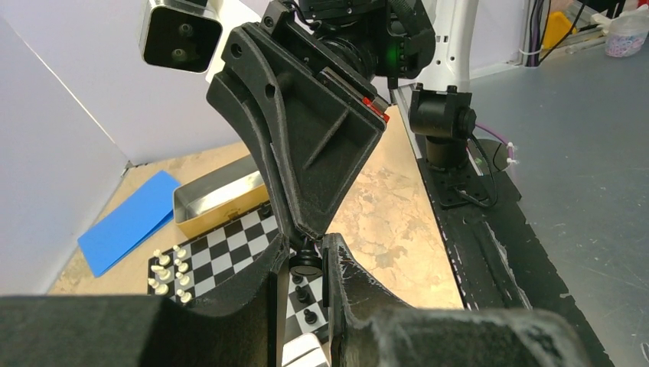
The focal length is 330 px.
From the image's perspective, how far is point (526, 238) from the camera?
0.425 m

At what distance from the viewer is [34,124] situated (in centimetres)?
67.8

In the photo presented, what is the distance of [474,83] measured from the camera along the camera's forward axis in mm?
712

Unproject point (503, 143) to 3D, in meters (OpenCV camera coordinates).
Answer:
(0.295, -0.073, 0.552)

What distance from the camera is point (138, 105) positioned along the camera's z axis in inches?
31.64

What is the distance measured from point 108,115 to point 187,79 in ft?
0.812

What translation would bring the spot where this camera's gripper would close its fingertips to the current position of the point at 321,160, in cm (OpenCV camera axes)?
(0.3, -3.8, 2.1)

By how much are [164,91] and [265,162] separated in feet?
2.413

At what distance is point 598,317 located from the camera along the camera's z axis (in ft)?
1.117

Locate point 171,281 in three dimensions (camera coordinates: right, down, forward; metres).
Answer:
(-0.250, 0.150, 0.517)

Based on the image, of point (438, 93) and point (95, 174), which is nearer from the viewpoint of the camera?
point (438, 93)

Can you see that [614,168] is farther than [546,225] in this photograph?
Yes

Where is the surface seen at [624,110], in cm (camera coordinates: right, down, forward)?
(48.8, -12.6, 53.7)

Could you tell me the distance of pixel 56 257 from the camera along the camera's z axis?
2.164ft

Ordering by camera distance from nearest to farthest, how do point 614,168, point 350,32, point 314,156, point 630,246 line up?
point 314,156
point 350,32
point 630,246
point 614,168

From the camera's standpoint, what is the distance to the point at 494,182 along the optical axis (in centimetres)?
50.2

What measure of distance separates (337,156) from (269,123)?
4.0cm

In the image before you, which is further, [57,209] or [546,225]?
[57,209]

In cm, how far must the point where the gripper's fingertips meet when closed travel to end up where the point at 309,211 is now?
1.4

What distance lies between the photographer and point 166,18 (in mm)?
189

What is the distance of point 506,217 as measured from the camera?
45.4cm

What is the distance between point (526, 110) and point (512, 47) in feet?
0.647

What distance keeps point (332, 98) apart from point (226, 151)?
0.663 meters

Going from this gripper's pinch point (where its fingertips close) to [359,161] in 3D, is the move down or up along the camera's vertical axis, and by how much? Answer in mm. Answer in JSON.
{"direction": "up", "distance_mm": 38}

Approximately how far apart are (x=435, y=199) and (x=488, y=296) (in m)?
0.172

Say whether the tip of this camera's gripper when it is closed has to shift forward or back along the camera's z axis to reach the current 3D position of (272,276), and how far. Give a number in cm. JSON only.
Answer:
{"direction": "back", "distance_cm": 5.4}

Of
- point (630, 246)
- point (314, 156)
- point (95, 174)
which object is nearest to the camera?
point (314, 156)
